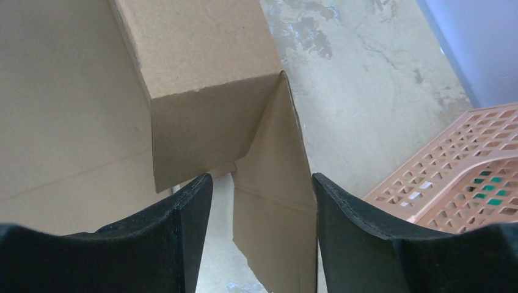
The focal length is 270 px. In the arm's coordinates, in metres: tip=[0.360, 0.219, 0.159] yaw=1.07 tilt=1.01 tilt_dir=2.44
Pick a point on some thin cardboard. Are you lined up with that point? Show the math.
Thin cardboard: pixel (189, 30)
Going straight down, the gripper lands at: (222, 175)
Gap right in the image ≈ -0.042 m
Gap up in the image ≈ 0.070 m
Image right, in the arm's axes = (cos(yaw), sin(yaw)) = (cos(1.07), sin(1.07)) = (0.480, 0.877)
Image up, in the arm's axes = (-sin(yaw), cos(yaw)) = (-0.877, 0.480)
Move = gap right × image right + gap up × image up = -0.042 × (0.480, 0.877) + 0.070 × (-0.877, 0.480) = (-0.082, -0.003) m
Goal = tip + move = (0.360, 0.219) + (-0.082, -0.003) = (0.278, 0.216) m
Length of the move = √((-0.082)² + (-0.003)²) = 0.082 m
Lined up (within 0.02 m)? 0.082 ≥ 0.02, so no
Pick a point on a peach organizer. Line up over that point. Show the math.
Peach organizer: pixel (434, 202)
Going straight down, the gripper lands at: (222, 175)
Gap right in the image ≈ 0.212 m
Gap up in the image ≈ -0.029 m
Image right, in the arm's axes = (cos(yaw), sin(yaw)) = (cos(1.07), sin(1.07)) = (0.480, 0.877)
Image up, in the arm's axes = (-sin(yaw), cos(yaw)) = (-0.877, 0.480)
Move = gap right × image right + gap up × image up = 0.212 × (0.480, 0.877) + (-0.029) × (-0.877, 0.480) = (0.127, 0.172) m
Goal = tip + move = (0.360, 0.219) + (0.127, 0.172) = (0.487, 0.391) m
Length of the move = √(0.127² + 0.172²) = 0.214 m
Lined up before the move (within 0.02 m)? 0.214 ≥ 0.02, so no
